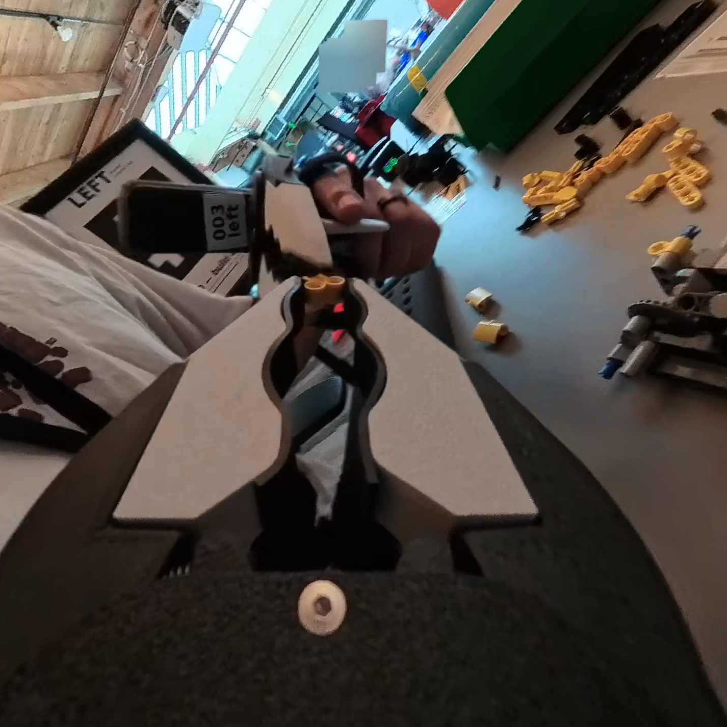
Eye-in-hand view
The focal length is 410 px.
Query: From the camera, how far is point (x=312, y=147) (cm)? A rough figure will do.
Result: 472 cm.
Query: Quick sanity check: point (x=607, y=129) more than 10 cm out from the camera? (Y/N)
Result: Y.
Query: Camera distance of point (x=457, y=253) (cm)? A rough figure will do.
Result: 41 cm.
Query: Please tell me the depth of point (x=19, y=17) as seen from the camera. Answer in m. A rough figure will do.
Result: 2.94 m.
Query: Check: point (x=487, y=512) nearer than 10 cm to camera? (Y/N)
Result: Y.
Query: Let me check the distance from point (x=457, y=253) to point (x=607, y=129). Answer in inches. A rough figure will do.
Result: 6 in.
